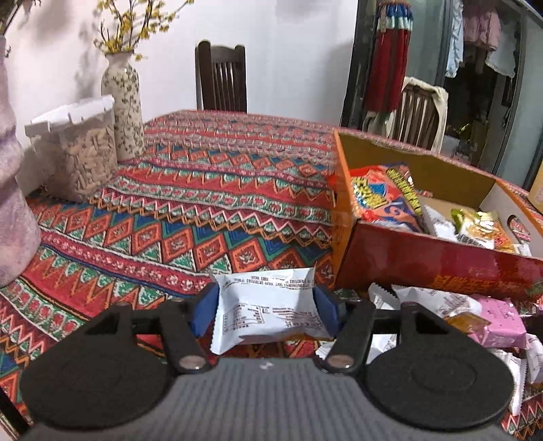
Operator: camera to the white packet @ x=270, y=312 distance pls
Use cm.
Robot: about 13.3 centimeters
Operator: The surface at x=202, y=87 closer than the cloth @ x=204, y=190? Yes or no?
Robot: no
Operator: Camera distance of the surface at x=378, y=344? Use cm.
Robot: about 14.6 centimeters
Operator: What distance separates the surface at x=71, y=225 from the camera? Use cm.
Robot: about 23.9 centimeters
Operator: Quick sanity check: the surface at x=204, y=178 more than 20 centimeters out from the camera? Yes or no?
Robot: yes
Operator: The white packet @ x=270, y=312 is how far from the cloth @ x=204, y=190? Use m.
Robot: about 0.223 meters
